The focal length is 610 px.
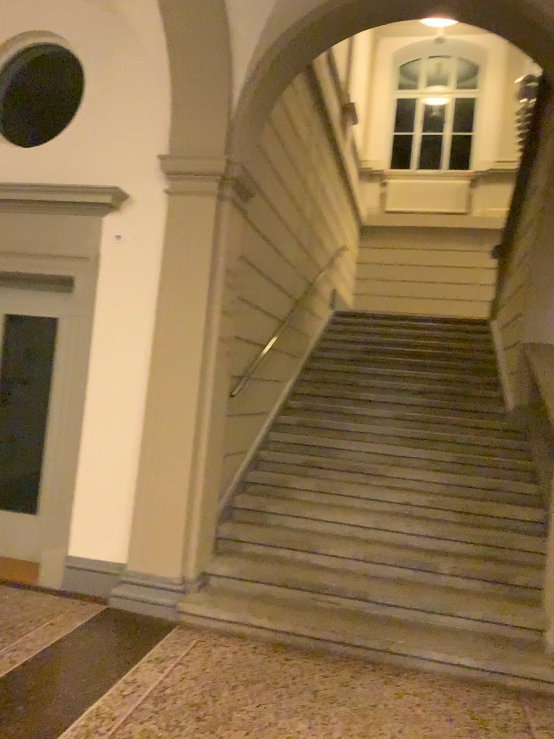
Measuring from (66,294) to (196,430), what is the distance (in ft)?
5.26

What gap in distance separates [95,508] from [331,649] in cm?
184

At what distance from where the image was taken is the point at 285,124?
4.86m

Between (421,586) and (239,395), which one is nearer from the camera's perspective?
(421,586)

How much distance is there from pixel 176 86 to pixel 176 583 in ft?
10.7

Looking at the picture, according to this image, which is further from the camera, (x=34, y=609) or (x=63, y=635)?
(x=34, y=609)

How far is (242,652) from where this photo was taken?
11.4ft

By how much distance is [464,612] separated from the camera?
150 inches

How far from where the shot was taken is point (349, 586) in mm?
4000

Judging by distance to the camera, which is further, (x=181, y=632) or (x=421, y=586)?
(x=421, y=586)

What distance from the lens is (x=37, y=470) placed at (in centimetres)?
480

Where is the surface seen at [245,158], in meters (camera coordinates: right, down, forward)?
(-0.21, -1.38, 4.19)

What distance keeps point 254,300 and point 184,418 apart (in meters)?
1.12

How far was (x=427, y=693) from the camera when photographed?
322cm

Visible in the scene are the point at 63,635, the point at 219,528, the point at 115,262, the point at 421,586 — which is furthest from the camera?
the point at 219,528

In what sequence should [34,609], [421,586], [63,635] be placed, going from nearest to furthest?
[63,635], [34,609], [421,586]

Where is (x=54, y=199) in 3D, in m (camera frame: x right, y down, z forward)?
(-1.55, -1.14, 4.32)

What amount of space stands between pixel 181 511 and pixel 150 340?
1.17m

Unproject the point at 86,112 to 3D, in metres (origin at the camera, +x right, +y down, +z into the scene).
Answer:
(-1.37, -1.80, 4.45)

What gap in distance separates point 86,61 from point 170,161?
1.10 meters

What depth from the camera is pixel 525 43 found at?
3.98m

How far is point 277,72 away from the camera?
4250 millimetres

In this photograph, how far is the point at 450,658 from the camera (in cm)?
341
